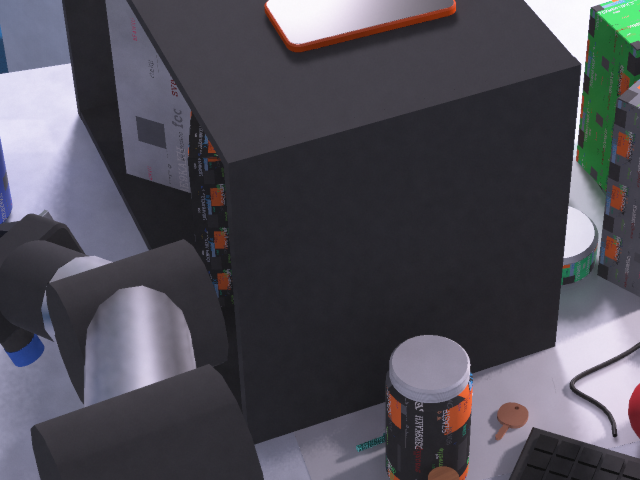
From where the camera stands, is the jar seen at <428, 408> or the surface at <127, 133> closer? The jar seen at <428, 408>.
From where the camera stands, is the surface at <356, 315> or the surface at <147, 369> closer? The surface at <147, 369>.
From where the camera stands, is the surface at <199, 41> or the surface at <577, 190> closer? The surface at <199, 41>.
